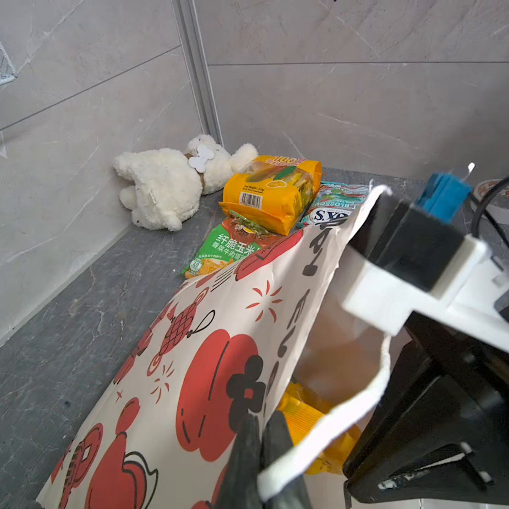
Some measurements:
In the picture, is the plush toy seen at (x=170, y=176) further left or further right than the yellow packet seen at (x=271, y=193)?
left
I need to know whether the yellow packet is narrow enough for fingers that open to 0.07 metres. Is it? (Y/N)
N
